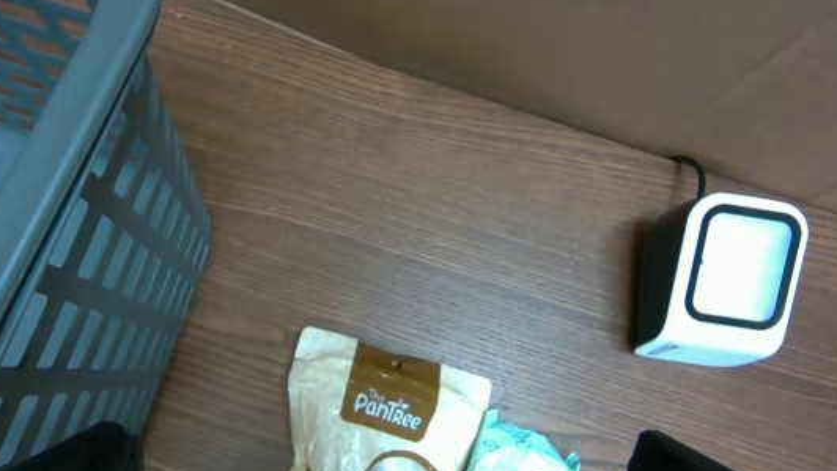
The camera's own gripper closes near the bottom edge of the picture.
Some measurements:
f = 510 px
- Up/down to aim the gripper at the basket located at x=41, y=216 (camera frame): up
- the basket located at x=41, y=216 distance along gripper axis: 2.2 in
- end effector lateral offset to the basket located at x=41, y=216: 3.5 in left
